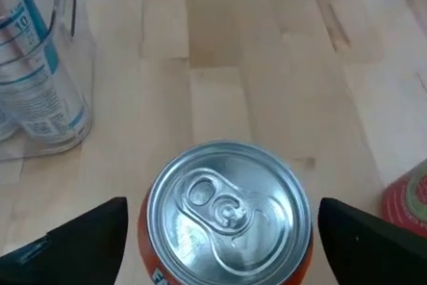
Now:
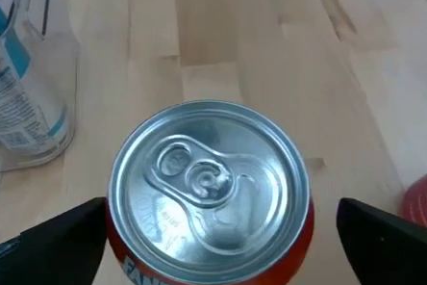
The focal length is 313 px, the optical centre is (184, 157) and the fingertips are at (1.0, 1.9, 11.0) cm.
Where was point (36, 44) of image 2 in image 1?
[67, 45]
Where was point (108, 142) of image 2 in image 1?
[122, 136]
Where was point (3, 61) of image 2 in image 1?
[40, 59]
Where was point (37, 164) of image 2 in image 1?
[57, 151]
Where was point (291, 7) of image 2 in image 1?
[293, 17]
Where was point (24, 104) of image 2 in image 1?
[52, 97]
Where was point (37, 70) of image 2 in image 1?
[65, 68]
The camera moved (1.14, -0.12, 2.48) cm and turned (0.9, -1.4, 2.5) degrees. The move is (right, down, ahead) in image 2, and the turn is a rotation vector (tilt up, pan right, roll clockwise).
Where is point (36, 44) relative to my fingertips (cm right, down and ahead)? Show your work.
Same point in image 1: (67, 45)
Lens distortion: small
Corrected for the turn = (67, 45) rotated by (-0.9, 1.4, -2.5) degrees = (72, 56)
Disparity in x = 72 − 36 = 36 px
Pixels from centre = 72 − 184 = -112 px
Depth = (focal length × move right − pixels from centre × move ahead) / disparity = (313 × 1.14 − (-112) × 2.48) / 36 = (356.82 − (-277.76)) / 36 = 634.58 / 36 = 17.6 cm
Right of the camera = (x − centre x) × depth / focal length = (36 − 184) × 17.6 / 313 = -8.3 cm
Down from the camera = (y − centre y) × depth / focal length = (44 − 157) × 17.6 / 313 = -6.4 cm
Offset = (right, down, depth) − fingertips = (-8.3, -6.4, 17.6) − (1.0, 1.9, 11.0) = (-9.3, -8.3, 6.6) cm
Is that point where the fingertips would close? no
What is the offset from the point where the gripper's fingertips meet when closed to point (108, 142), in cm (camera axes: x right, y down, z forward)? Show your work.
Same point in image 1: (122, 136)
Lens distortion: small
Corrected for the turn = (122, 136) rotated by (-0.9, 1.4, -2.5) degrees = (129, 144)
Disparity in x = 129 − 108 = 21 px
Pixels from centre = 129 − 184 = -55 px
Depth = (focal length × move right − pixels from centre × move ahead) / disparity = (313 × 1.14 − (-55) × 2.48) / 21 = (356.82 − (-136.4)) / 21 = 493.22 / 21 = 23.5 cm
Right of the camera = (x − centre x) × depth / focal length = (108 − 184) × 23.5 / 313 = -5.7 cm
Down from the camera = (y − centre y) × depth / focal length = (142 − 157) × 23.5 / 313 = -1.1 cm
Offset = (right, down, depth) − fingertips = (-5.7, -1.1, 23.5) − (1.0, 1.9, 11.0) = (-6.7, -3.0, 12.5) cm
Is that point where the fingertips would close? no
